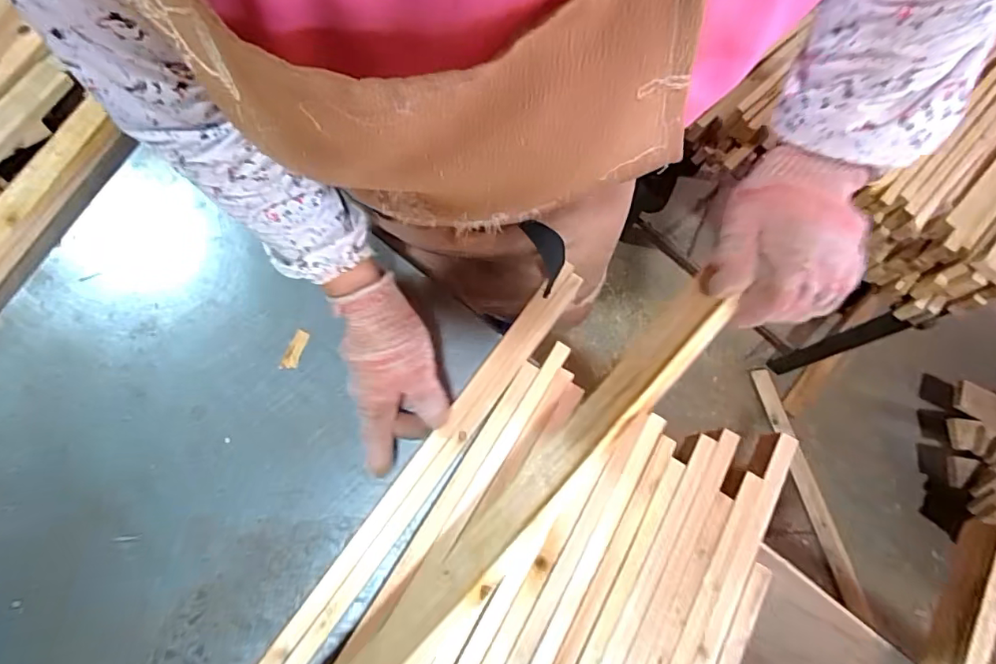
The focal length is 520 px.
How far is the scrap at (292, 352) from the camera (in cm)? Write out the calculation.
Edge pixels: (303, 329), (285, 370)
Real size ~ 4.5 cm
Apparent size = sqrt((303 - 285)**2 + (370 - 329)**2) = 45 px
Depth = focal length * real size / apparent size = 520 * 4.5 / 45 = 52.0 cm
